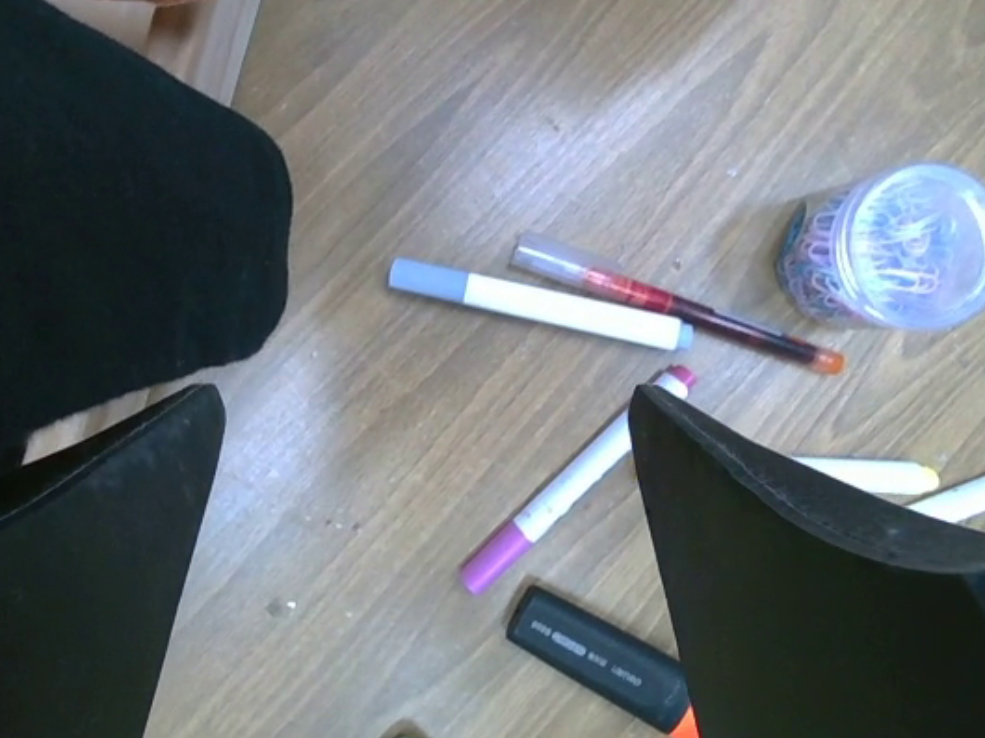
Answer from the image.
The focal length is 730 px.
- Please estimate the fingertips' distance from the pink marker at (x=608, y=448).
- 15.7 centimeters.
